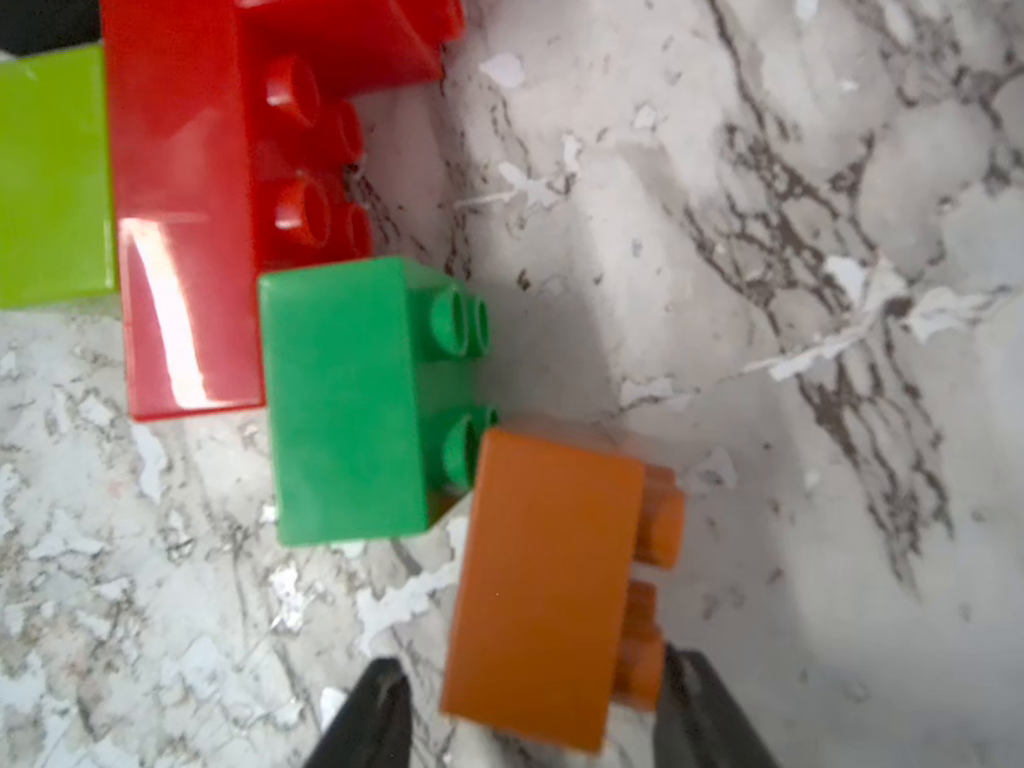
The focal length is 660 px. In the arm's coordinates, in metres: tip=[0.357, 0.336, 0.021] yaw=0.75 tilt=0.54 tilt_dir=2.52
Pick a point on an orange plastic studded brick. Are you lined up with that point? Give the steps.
Orange plastic studded brick: at (541, 585)
Where the gripper would land: (529, 662)
Gap right in the image ≈ 0.005 m
Gap up in the image ≈ 0.021 m
Image right, in the arm's axes = (cos(yaw), sin(yaw)) = (cos(0.75), sin(0.75)) = (0.732, 0.682)
Image up, in the arm's axes = (-sin(yaw), cos(yaw)) = (-0.682, 0.732)
Move = gap right * image right + gap up * image up = 0.005 * (0.732, 0.682) + 0.021 * (-0.682, 0.732) = (-0.011, 0.019) m
New position = tip + move = (0.357, 0.336) + (-0.011, 0.019) = (0.346, 0.355) m
Length of the move = sqrt((-0.011)^2 + 0.019^2) = 0.022 m
Lined up (within 0.02 m)? 0.022 >= 0.02, so no
